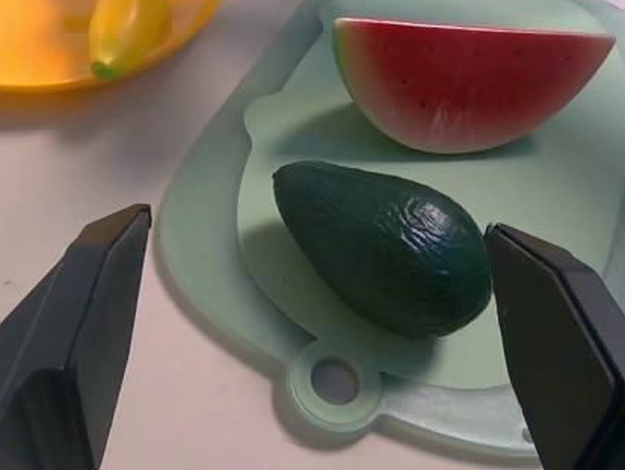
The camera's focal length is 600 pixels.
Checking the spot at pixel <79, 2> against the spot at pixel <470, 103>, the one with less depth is the spot at pixel <470, 103>.
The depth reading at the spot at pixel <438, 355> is 24.8 centimeters.
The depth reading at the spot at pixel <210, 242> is 27.0 centimeters.
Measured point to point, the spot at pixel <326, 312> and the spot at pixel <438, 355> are 4.8 centimeters apart.
